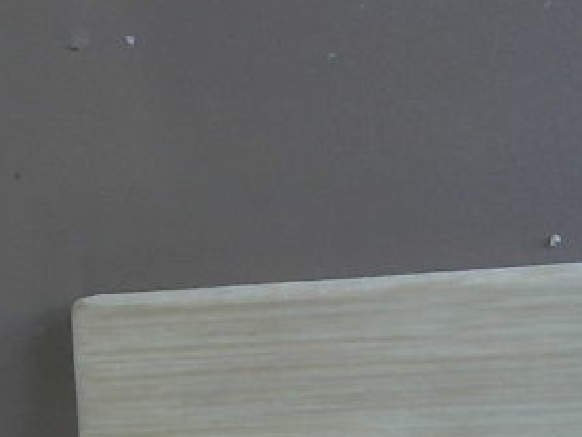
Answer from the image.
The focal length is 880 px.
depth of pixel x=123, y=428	22.3 cm
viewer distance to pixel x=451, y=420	21.0 cm
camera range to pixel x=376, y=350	21.4 cm
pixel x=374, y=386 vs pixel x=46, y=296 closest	Pixel x=374, y=386
